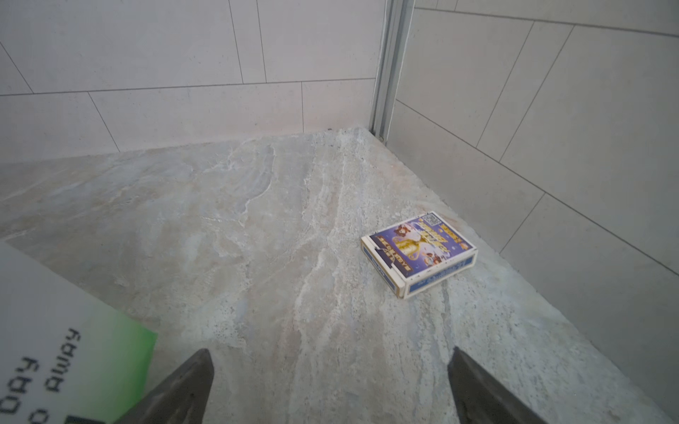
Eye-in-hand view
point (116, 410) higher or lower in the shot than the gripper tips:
lower
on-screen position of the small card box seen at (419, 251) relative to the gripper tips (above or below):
above
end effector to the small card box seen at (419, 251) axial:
123 mm
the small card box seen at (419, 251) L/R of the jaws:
right
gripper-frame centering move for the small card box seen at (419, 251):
81 mm right; 30 mm down
